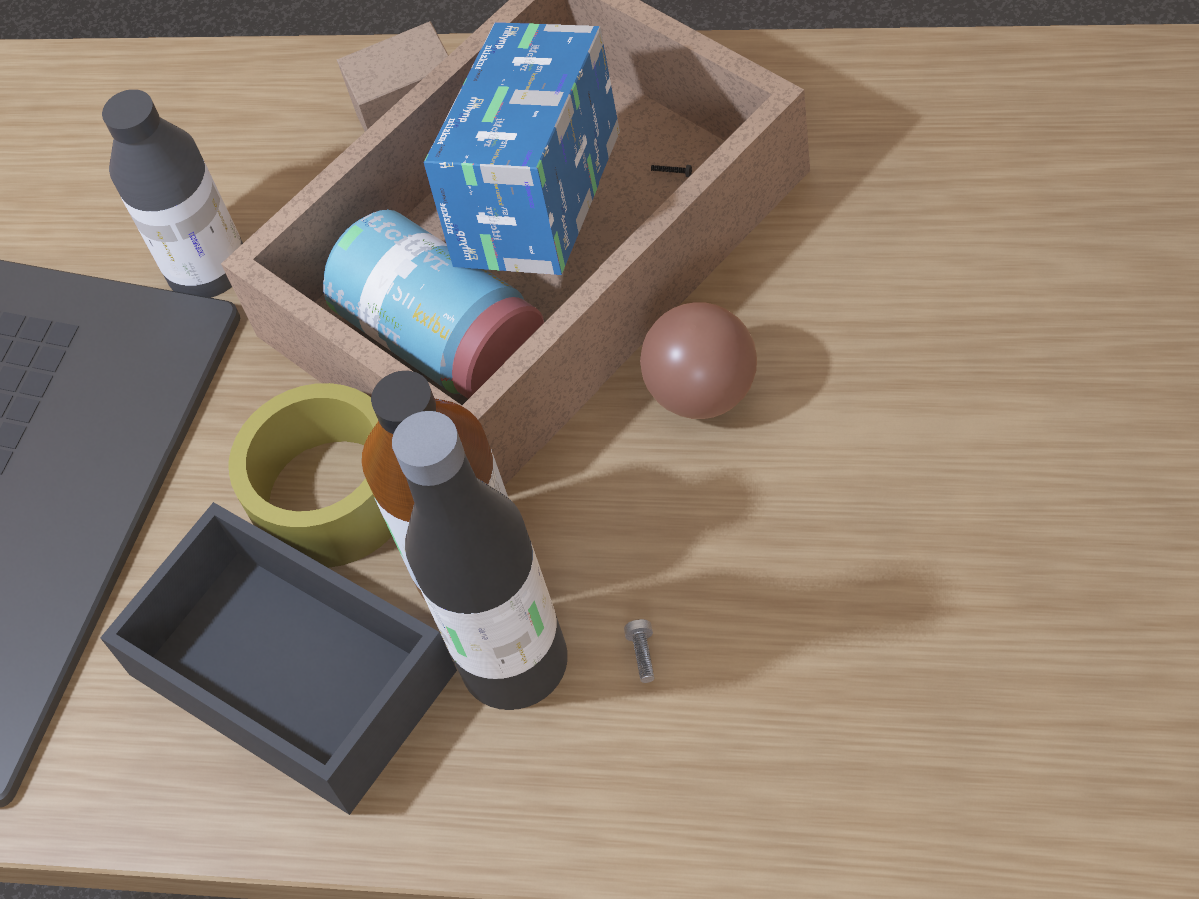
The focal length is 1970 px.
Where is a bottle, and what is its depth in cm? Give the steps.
Position in the image: (477, 570)
Opposite edges: (416, 581), (528, 537)
Size in the image = √((528 − 416)² + (581 − 537)²) = 120 px
Real size ≈ 5.8 cm
Distance = focal length × real size ÷ size in the image = 1970 × 5.8 ÷ 120 = 95.2 cm
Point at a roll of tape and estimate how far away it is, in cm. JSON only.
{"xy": [285, 441], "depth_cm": 115.9}
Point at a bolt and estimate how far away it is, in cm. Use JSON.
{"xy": [673, 169], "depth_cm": 124.1}
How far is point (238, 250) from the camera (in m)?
1.17
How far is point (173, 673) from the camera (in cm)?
105.5
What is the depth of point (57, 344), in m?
1.23
